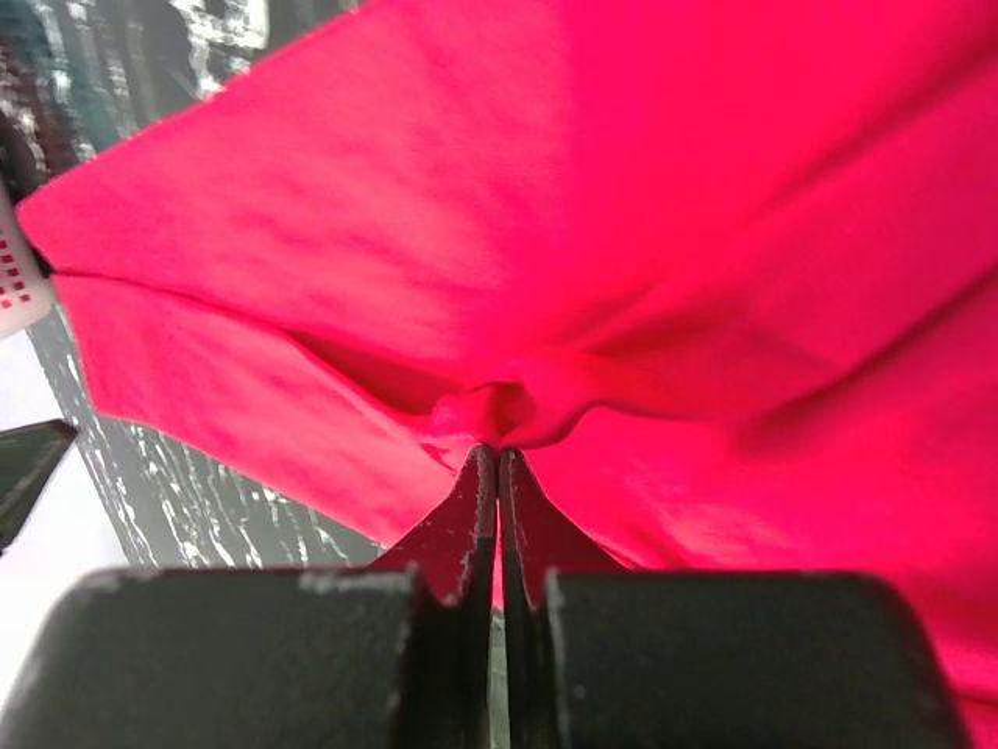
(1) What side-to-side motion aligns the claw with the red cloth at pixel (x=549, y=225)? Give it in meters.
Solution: Right 0.014 m.
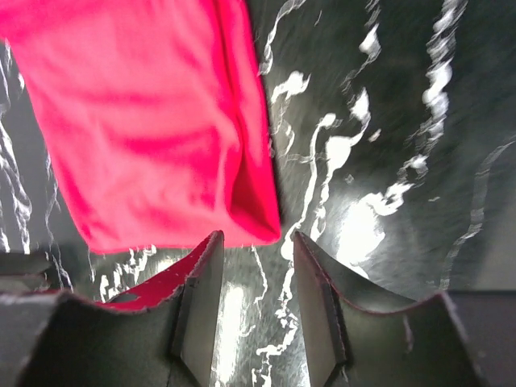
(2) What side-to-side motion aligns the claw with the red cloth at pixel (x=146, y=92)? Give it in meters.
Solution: Left 0.075 m.
